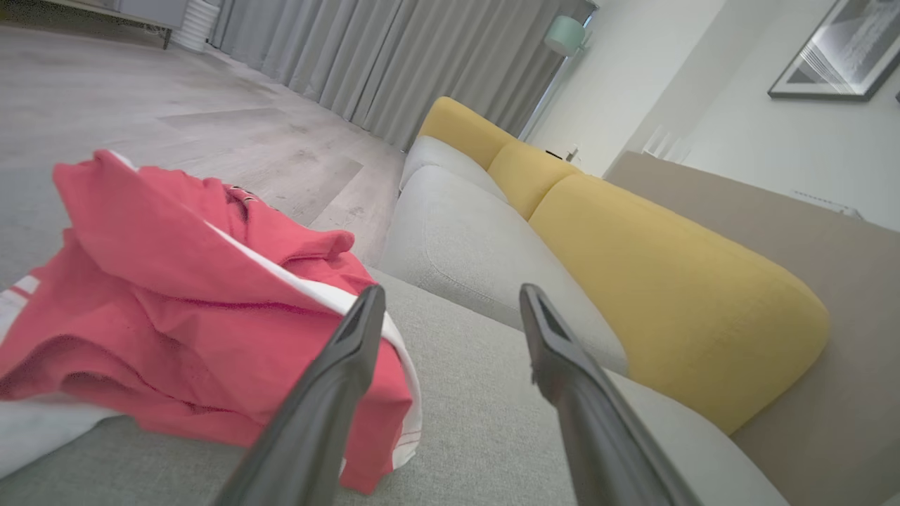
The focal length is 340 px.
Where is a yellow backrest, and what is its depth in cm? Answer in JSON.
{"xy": [717, 320], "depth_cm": 71.2}
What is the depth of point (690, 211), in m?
1.287
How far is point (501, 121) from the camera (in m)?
3.487
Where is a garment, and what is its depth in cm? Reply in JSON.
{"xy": [173, 327], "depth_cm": 14.9}
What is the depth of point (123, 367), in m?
0.134
